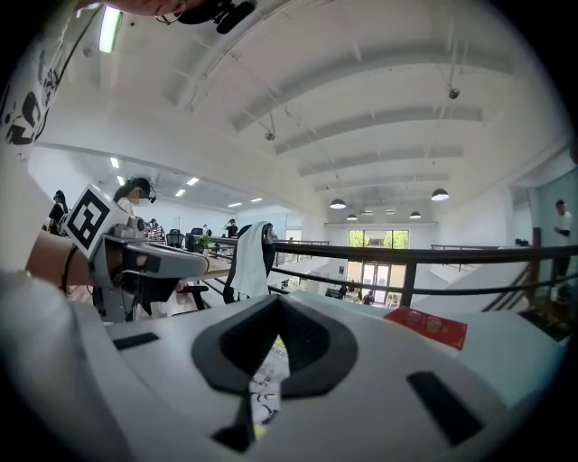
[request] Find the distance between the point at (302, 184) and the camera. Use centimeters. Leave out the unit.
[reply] 522.9
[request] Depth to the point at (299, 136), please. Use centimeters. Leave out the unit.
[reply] 316.2
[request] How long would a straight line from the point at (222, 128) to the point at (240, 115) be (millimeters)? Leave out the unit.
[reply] 516
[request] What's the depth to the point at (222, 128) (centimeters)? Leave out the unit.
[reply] 256.5
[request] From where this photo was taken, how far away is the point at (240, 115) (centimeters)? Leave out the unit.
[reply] 240.5
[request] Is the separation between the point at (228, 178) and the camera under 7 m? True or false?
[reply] true
